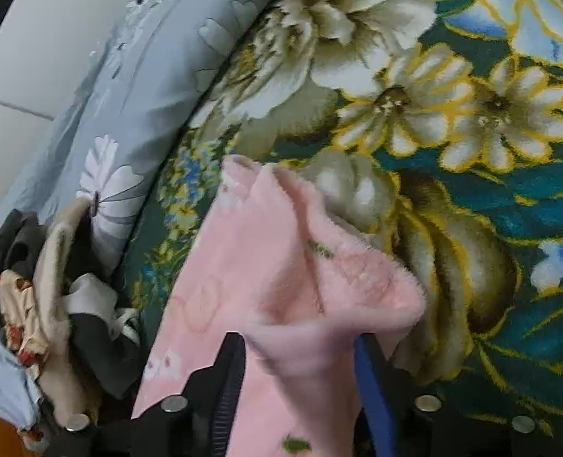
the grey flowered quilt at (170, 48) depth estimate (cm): 30.2
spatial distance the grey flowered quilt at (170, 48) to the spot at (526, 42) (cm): 32.2
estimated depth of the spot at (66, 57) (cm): 98.2
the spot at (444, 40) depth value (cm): 15.4
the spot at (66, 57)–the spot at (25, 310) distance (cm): 119.0
